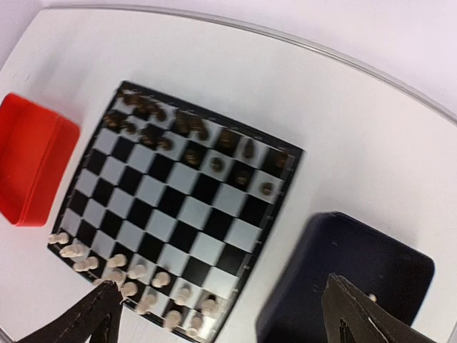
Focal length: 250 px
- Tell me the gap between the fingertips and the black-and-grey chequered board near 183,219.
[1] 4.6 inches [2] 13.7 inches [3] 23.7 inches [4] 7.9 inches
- 4
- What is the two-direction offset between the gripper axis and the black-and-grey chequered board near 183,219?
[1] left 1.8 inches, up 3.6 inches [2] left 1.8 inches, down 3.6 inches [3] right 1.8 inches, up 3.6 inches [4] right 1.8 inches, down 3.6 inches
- 2
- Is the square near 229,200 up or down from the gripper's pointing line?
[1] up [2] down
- 2
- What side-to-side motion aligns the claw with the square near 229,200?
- right 0.4 inches
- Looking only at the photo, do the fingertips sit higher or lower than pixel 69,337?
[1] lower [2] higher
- 2
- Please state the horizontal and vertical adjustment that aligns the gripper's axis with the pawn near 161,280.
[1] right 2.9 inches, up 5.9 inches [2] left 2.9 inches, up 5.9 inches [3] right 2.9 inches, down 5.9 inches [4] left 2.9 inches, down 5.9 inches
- 4
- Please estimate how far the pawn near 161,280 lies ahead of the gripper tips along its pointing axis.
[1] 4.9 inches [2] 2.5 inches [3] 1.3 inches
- 1
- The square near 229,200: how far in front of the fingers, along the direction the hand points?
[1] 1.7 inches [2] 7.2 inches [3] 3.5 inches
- 2
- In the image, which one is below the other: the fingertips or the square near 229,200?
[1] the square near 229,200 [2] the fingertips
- 2
